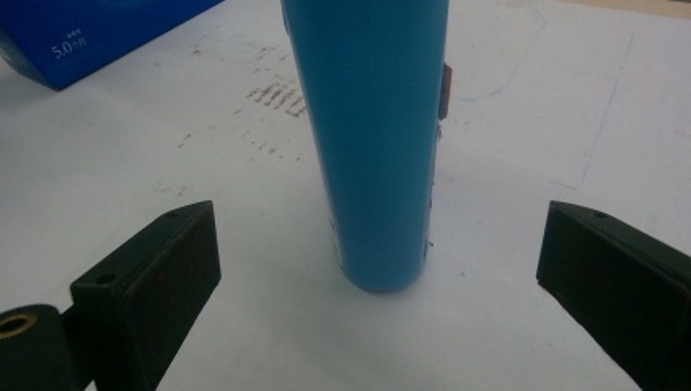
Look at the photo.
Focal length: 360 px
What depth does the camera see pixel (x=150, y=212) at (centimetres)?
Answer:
29.7 cm
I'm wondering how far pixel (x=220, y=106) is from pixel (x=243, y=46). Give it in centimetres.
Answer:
11.9 cm
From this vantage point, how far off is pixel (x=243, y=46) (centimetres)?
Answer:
45.0 cm
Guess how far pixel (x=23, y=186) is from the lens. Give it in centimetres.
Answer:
33.5 cm
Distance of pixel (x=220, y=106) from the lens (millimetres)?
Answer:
378 mm
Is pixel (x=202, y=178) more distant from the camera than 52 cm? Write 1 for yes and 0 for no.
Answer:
0
